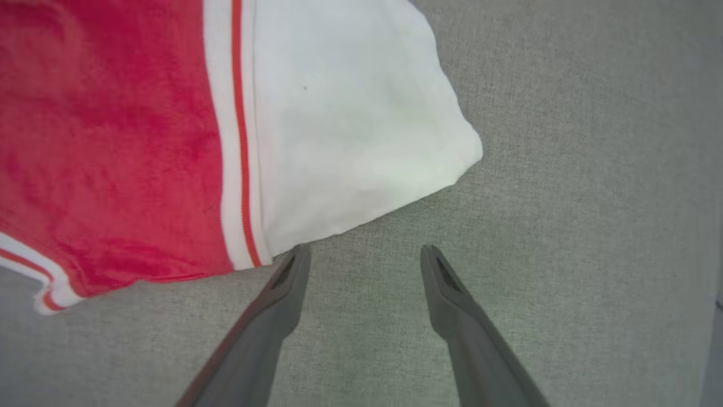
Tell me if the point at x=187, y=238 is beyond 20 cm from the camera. no
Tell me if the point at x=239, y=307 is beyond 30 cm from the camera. no
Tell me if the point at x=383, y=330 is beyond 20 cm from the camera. no
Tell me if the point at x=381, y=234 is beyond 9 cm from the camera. yes
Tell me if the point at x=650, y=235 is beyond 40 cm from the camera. no
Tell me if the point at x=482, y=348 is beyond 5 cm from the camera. yes
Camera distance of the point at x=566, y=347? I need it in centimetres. 15.4
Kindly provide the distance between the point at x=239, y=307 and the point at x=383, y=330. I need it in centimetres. 7.4
